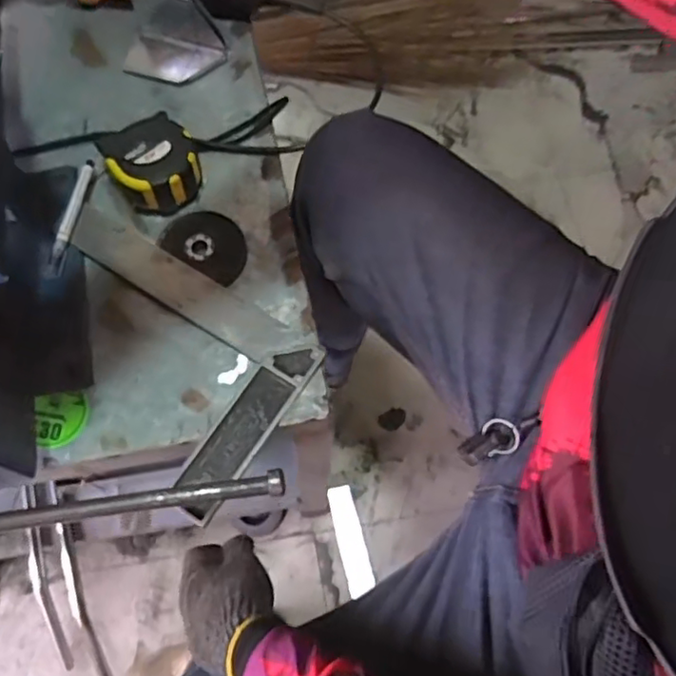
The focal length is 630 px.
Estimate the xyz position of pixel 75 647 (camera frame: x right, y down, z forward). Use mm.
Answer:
(-408, 482, 900)

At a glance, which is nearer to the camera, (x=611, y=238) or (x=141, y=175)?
(x=141, y=175)

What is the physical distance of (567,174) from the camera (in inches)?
51.46

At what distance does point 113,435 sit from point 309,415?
17.4 cm

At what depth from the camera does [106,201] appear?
62.4cm

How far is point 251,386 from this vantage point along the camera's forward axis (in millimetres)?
550

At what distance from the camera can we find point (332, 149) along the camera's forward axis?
51.5cm

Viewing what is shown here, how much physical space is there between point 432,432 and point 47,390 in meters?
0.708

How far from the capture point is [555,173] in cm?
130.7

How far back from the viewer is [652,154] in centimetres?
132.3

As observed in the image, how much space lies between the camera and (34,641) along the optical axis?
92.0 centimetres

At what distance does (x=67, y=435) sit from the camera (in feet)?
1.742

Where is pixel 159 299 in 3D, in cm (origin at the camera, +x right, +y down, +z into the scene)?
(-16.9, -3.6, 58.2)

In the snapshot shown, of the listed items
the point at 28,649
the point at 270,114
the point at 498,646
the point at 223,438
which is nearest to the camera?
the point at 498,646

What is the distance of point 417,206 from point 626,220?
0.909 meters

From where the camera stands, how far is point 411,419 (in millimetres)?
1100

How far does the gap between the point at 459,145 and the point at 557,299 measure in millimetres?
887

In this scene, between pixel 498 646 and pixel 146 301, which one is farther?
pixel 146 301

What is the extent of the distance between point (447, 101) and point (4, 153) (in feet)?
3.283

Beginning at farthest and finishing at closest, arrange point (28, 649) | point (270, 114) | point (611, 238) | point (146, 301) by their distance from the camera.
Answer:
point (611, 238) → point (28, 649) → point (270, 114) → point (146, 301)

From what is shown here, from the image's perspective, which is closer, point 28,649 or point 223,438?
point 223,438

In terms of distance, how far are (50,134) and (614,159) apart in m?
1.081

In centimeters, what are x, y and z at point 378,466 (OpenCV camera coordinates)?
(6.9, 22.3, 106.8)
